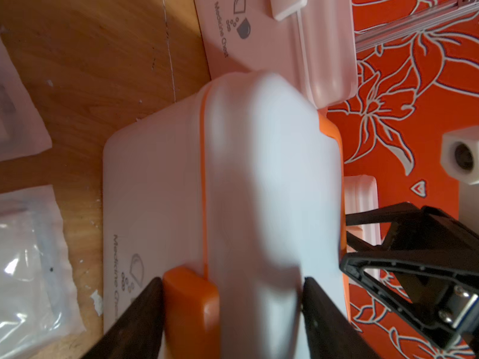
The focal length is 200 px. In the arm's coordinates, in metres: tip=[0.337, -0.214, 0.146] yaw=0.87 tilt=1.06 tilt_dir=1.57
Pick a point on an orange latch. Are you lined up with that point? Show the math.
Orange latch: at (191, 310)
Where the gripper would land if it went straight down: (236, 287)
Error right in the image ~ -0.026 m
Error up in the image ~ -0.001 m
Image right, in the arm's axes = (cos(yaw), sin(yaw)) = (cos(0.87), sin(0.87)) = (0.645, 0.764)
Image up, in the arm's axes = (-sin(yaw), cos(yaw)) = (-0.764, 0.645)
Move = error right * image right + error up * image up = -0.026 * (0.645, 0.764) + (-0.001) * (-0.764, 0.645) = (-0.016, -0.021) m
New position = tip + move = (0.337, -0.214) + (-0.016, -0.021) = (0.321, -0.235) m
Length of the move = sqrt((-0.016)**2 + (-0.021)**2) = 0.026 m
Lined up (within 0.02 m)? 0.026 >= 0.02, so no
